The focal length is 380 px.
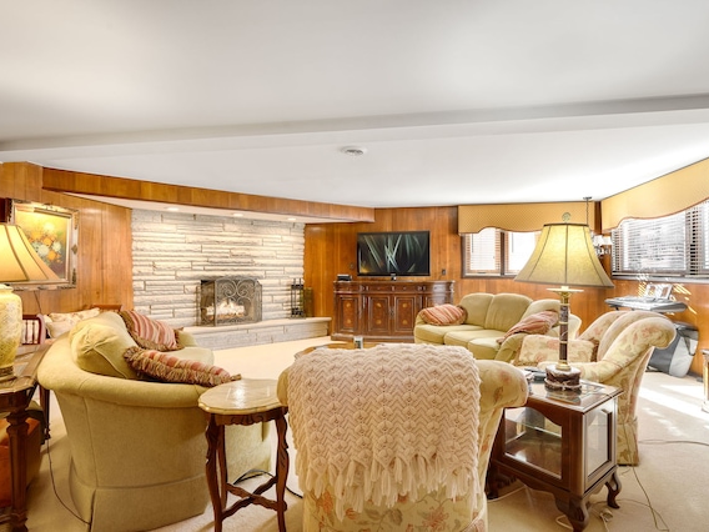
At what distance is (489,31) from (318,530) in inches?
83.0

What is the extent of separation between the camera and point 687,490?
206cm

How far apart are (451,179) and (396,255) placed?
2221 millimetres

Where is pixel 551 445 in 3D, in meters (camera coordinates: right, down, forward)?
(1.09, 0.99, 2.09)

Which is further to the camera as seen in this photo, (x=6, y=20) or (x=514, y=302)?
(x=514, y=302)

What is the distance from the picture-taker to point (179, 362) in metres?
1.96

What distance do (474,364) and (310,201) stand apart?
16.4 ft

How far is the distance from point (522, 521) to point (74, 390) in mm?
2148

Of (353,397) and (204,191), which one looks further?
(204,191)

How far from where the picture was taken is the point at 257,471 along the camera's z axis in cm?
229

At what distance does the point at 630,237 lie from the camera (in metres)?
5.23

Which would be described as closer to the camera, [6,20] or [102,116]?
[6,20]

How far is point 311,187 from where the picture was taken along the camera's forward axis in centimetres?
494

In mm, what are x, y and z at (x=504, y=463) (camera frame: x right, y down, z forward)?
(790, 1037, 1990)

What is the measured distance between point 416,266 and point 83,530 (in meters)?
5.31

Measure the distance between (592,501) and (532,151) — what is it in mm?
2685

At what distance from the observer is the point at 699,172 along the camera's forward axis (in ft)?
12.0

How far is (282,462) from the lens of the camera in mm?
1651

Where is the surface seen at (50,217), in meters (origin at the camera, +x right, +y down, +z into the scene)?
(-3.16, -0.50, 4.06)

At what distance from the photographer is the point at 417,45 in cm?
178

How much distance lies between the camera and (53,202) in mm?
4171

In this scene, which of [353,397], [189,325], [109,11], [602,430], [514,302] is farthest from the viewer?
[189,325]

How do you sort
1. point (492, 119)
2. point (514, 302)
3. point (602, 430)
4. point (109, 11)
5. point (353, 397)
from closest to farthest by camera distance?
point (353, 397) < point (109, 11) < point (602, 430) < point (492, 119) < point (514, 302)
